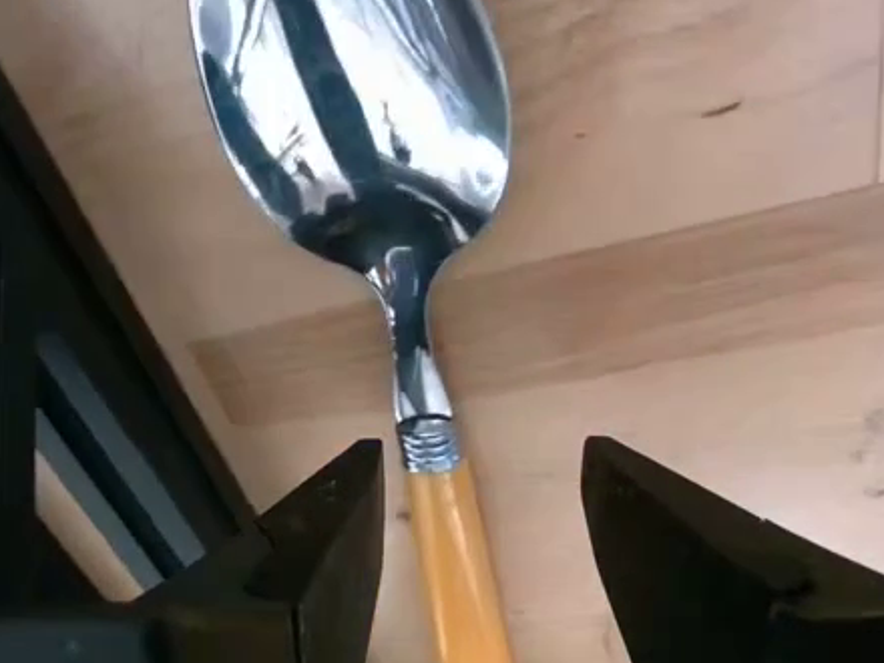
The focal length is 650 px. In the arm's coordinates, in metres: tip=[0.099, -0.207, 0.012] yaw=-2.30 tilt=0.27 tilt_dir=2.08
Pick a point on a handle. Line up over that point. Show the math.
Handle: at (477, 661)
Where the gripper would land: (477, 408)
Offset right in the picture ≈ 0.004 m
Offset up in the picture ≈ -0.065 m
Picture right, in the arm's axes = (cos(yaw), sin(yaw)) = (cos(-2.30), sin(-2.30)) = (-0.666, -0.746)
Picture up, in the arm's axes = (-sin(yaw), cos(yaw)) = (0.746, -0.666)
Move = offset right × picture right + offset up × picture up = 0.004 × (-0.666, -0.746) + (-0.065) × (0.746, -0.666) = (-0.051, 0.040) m
New position = tip + move = (0.099, -0.207) + (-0.051, 0.040) = (0.048, -0.167) m
Distance to move = √((-0.051)² + 0.040²) = 0.065 m
Lined up before the move (within 0.02 m)? 0.065 ≥ 0.02, so no
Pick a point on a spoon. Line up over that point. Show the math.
Spoon: at (352, 73)
Where the gripper would land: (477, 408)
Offset right in the picture ≈ -0.019 m
Offset up in the picture ≈ 0.061 m
Picture right, in the arm's axes = (cos(yaw), sin(yaw)) = (cos(-2.30), sin(-2.30)) = (-0.666, -0.746)
Picture up, in the arm's axes = (-sin(yaw), cos(yaw)) = (0.746, -0.666)
Move = offset right × picture right + offset up × picture up = -0.019 × (-0.666, -0.746) + 0.061 × (0.746, -0.666) = (0.058, -0.026) m
New position = tip + move = (0.099, -0.207) + (0.058, -0.026) = (0.157, -0.233) m
Distance to move = √(0.058² + (-0.026)²) = 0.064 m
Lined up before the move (within 0.02 m)? 0.064 ≥ 0.02, so no
